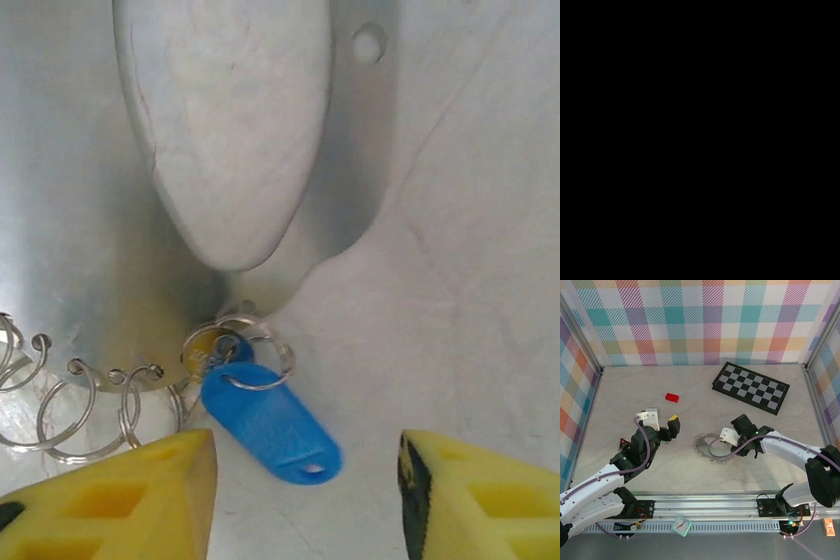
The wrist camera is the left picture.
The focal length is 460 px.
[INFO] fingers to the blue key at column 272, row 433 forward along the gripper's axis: 22 mm
